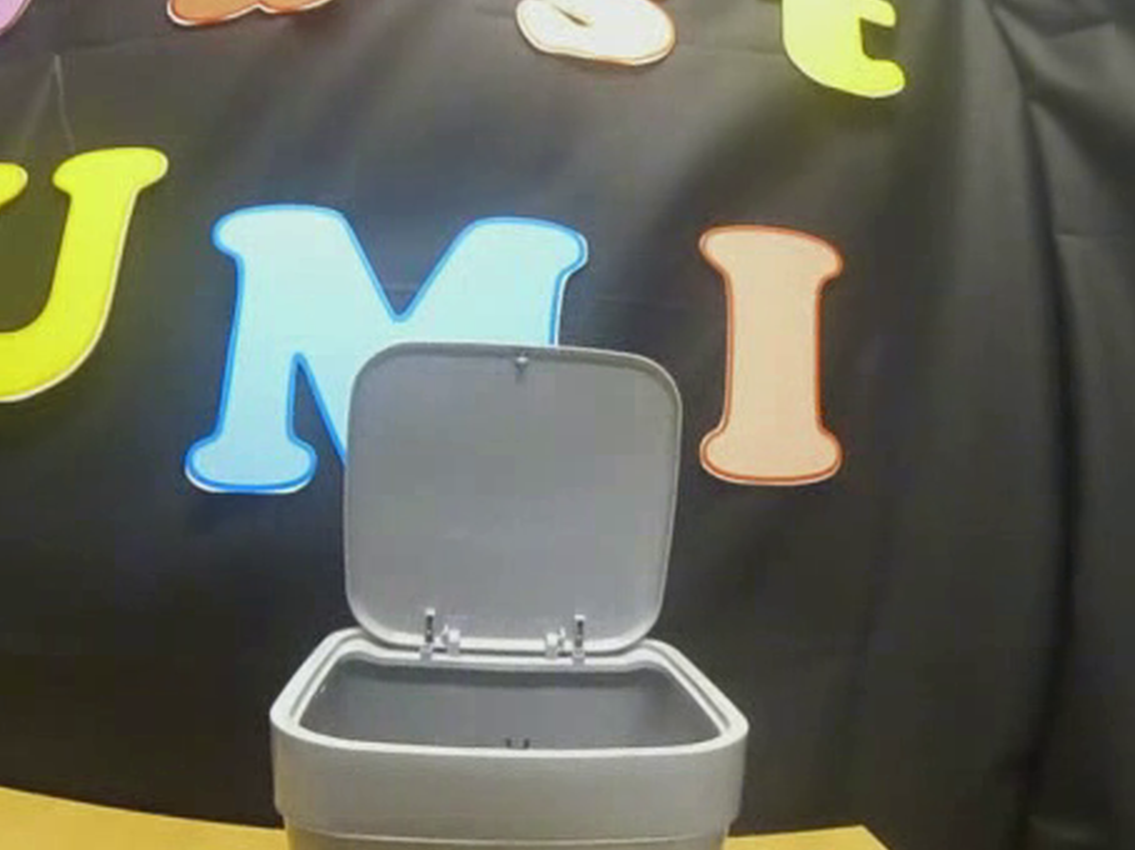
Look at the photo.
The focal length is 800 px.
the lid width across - 19.4 centimeters
